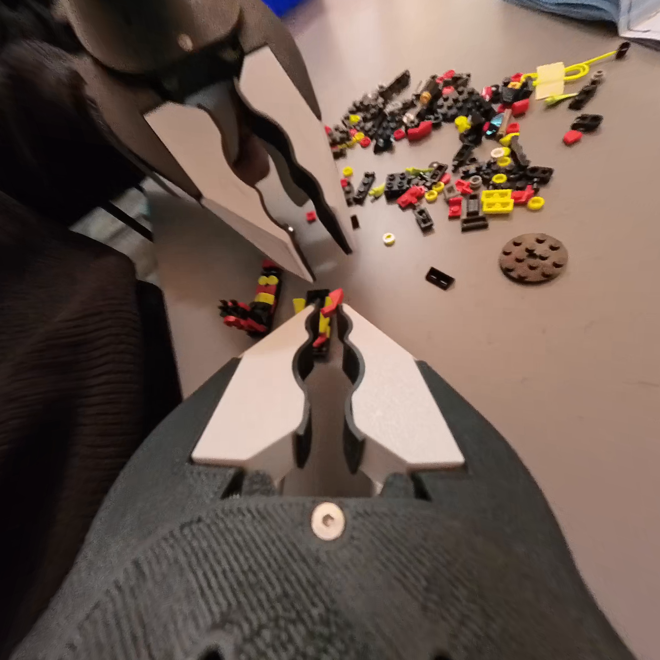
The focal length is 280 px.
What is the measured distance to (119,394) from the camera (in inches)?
7.00

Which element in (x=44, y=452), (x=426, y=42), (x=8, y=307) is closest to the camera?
(x=44, y=452)

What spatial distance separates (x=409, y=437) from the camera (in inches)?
2.72

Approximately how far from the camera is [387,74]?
0.879 ft

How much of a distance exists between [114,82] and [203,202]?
59 millimetres

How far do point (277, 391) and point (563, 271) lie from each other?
0.169 m

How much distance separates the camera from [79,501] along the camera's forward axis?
0.158 metres

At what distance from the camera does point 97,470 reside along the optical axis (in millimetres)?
163

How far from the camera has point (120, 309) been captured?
0.203m

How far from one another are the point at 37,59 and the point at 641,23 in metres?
0.436

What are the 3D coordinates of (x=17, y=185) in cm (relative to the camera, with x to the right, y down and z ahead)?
(-28.7, -13.3, 25.5)

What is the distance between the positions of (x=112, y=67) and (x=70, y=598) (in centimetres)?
17.7

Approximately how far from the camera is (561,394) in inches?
5.26

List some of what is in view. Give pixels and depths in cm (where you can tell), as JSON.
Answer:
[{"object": "black round plate", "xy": [534, 257], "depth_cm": 15.9}, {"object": "small black tile", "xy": [440, 277], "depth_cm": 17.6}, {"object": "yellow ring", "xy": [388, 238]}, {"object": "grey table", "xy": [464, 357], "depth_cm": 15.5}]

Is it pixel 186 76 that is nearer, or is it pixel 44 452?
pixel 186 76

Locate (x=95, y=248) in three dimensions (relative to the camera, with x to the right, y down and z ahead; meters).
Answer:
(-0.236, -0.082, 0.278)

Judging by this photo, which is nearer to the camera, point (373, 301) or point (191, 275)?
point (373, 301)

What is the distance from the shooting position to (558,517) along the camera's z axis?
0.388ft
